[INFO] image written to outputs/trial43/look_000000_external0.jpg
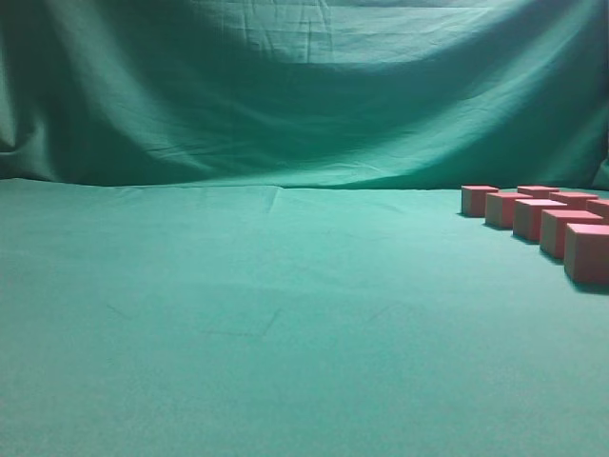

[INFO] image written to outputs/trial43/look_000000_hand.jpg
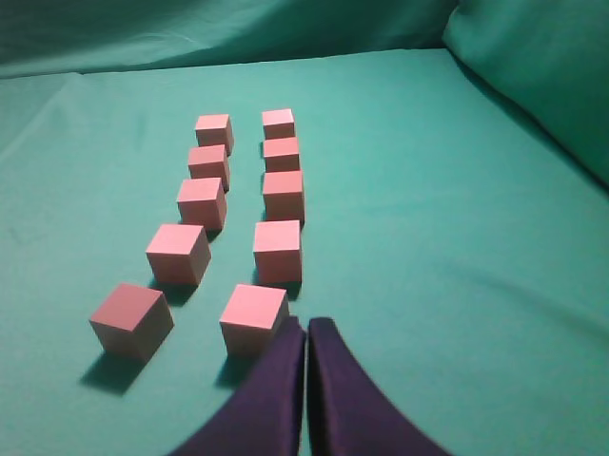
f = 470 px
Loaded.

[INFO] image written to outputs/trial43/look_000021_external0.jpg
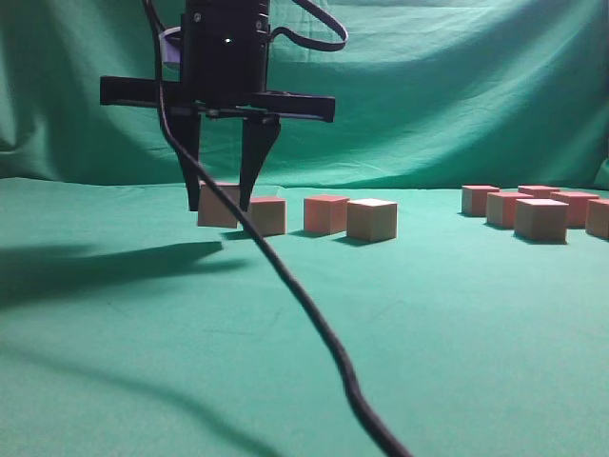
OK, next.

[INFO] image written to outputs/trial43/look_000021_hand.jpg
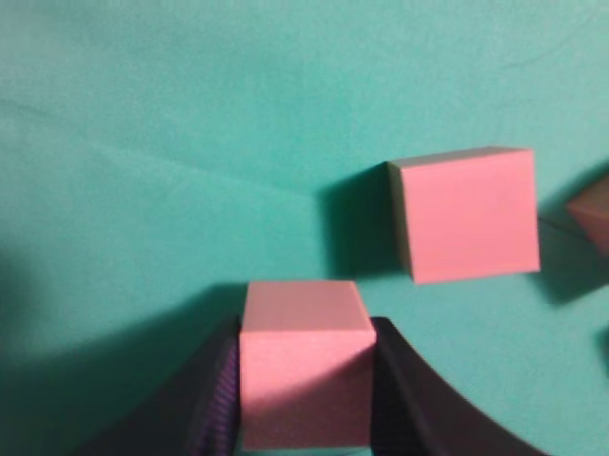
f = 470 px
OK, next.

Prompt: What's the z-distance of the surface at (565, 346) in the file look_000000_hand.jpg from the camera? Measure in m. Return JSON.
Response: {"estimate_m": 0.266}

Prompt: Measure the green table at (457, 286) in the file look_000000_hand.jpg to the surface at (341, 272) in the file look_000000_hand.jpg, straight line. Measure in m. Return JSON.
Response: {"estimate_m": 0.076}

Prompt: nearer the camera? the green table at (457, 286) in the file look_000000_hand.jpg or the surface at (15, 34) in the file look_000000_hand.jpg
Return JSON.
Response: {"estimate": "green table at (457, 286) in the file look_000000_hand.jpg"}

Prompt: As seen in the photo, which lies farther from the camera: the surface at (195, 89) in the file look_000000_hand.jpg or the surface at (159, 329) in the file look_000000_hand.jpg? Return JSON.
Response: {"estimate": "surface at (195, 89) in the file look_000000_hand.jpg"}

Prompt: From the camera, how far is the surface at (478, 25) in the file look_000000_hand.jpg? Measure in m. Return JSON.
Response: {"estimate_m": 0.563}

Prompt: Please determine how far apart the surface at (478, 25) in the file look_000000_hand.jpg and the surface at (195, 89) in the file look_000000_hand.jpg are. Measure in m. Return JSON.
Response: {"estimate_m": 0.355}

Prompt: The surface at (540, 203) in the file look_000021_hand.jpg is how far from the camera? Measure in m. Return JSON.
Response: {"estimate_m": 0.141}

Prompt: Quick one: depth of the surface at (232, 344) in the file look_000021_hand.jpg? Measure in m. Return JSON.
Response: {"estimate_m": 0.098}

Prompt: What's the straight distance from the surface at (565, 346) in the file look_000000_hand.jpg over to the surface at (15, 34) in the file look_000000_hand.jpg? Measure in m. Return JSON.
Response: {"estimate_m": 0.810}

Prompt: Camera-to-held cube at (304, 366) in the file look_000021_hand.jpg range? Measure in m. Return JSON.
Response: {"estimate_m": 0.102}

